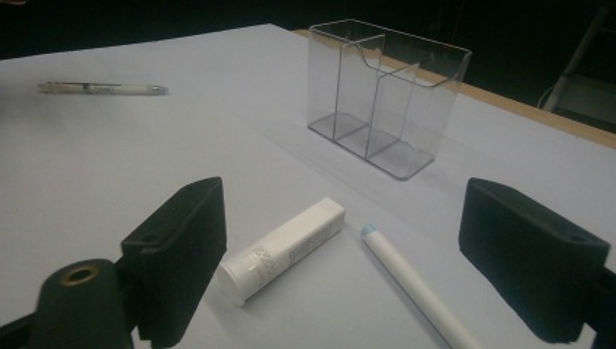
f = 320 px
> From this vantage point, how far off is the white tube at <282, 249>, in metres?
approx. 0.183 metres
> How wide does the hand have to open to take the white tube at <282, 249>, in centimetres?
approx. 2.4 centimetres
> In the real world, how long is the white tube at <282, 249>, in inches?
approx. 3.6 inches
